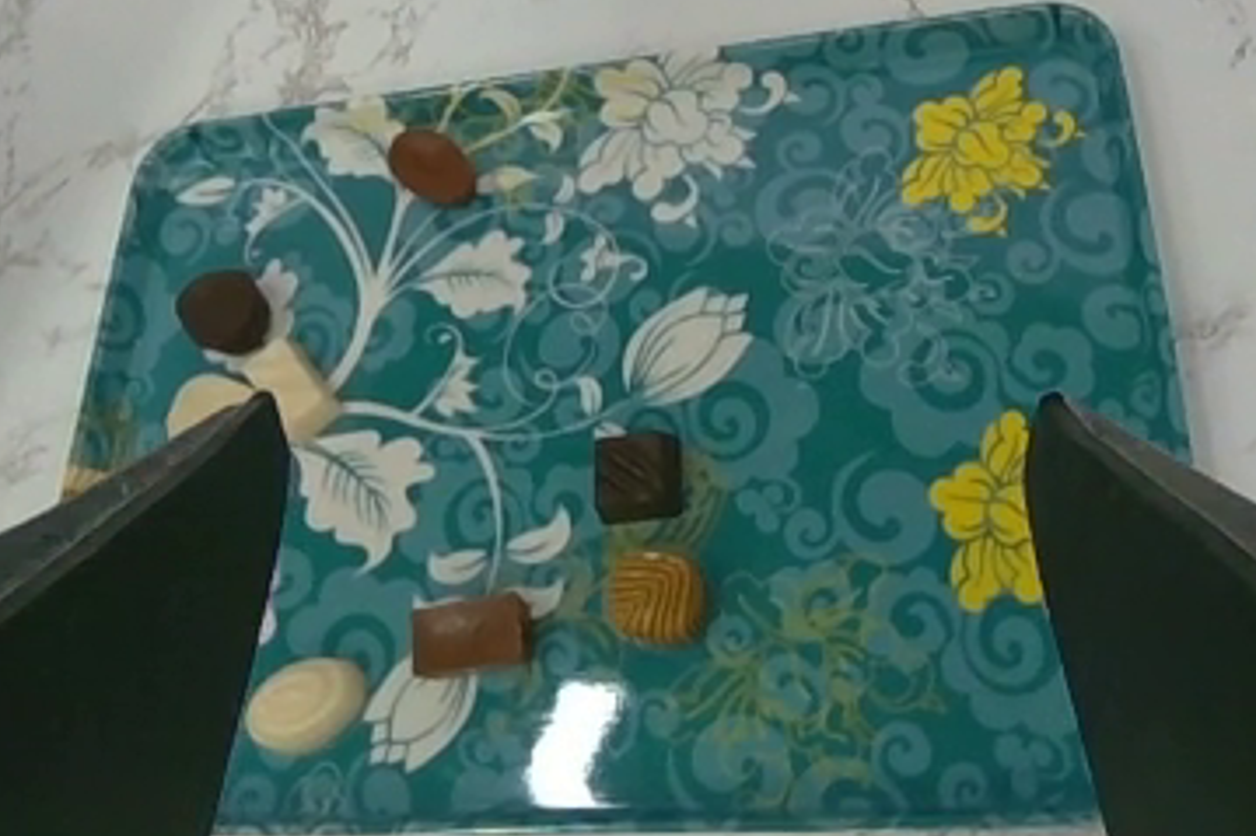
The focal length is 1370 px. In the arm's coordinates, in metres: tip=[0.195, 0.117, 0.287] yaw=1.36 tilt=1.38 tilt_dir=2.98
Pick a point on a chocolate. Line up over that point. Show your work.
Chocolate: at (638, 470)
Spot straight below the gripper: (912, 784)
Offset right in the image ~ -0.074 m
Offset up in the image ~ 0.095 m
Image right, in the arm's axes = (cos(yaw), sin(yaw)) = (cos(1.36), sin(1.36)) = (0.209, 0.978)
Image up, in the arm's axes = (-sin(yaw), cos(yaw)) = (-0.978, 0.209)
Move = offset right * image right + offset up * image up = -0.074 * (0.209, 0.978) + 0.095 * (-0.978, 0.209) = (-0.108, -0.053) m
Goal = tip + move = (0.195, 0.117) + (-0.108, -0.053) = (0.087, 0.064) m
Length of the move = sqrt((-0.108)**2 + (-0.053)**2) = 0.120 m
Lined up to begin with (within 0.02 m)? 0.120 >= 0.02, so no
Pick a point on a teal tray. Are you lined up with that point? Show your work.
Teal tray: at (823, 260)
Spot straight below the gripper: (912, 784)
Offset right in the image ~ -0.014 m
Offset up in the image ~ 0.167 m
Image right, in the arm's axes = (cos(yaw), sin(yaw)) = (cos(1.36), sin(1.36)) = (0.209, 0.978)
Image up, in the arm's axes = (-sin(yaw), cos(yaw)) = (-0.978, 0.209)
Move = offset right * image right + offset up * image up = -0.014 * (0.209, 0.978) + 0.167 * (-0.978, 0.209) = (-0.166, 0.021) m
Goal = tip + move = (0.195, 0.117) + (-0.166, 0.021) = (0.029, 0.138) m
Length of the move = sqrt((-0.166)**2 + 0.021**2) = 0.167 m
Lined up (within 0.02 m)? 0.167 >= 0.02, so no
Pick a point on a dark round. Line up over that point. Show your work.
Dark round: at (225, 313)
Spot straight below the gripper: (912, 784)
Offset right in the image ~ -0.227 m
Offset up in the image ~ 0.165 m
Image right, in the arm's axes = (cos(yaw), sin(yaw)) = (cos(1.36), sin(1.36)) = (0.209, 0.978)
Image up, in the arm's axes = (-sin(yaw), cos(yaw)) = (-0.978, 0.209)
Move = offset right * image right + offset up * image up = -0.227 * (0.209, 0.978) + 0.165 * (-0.978, 0.209) = (-0.209, -0.188) m
Goal = tip + move = (0.195, 0.117) + (-0.209, -0.188) = (-0.014, -0.071) m
Length of the move = sqrt((-0.209)**2 + (-0.188)**2) = 0.281 m
Lined up to begin with (within 0.02 m)? 0.281 >= 0.02, so no
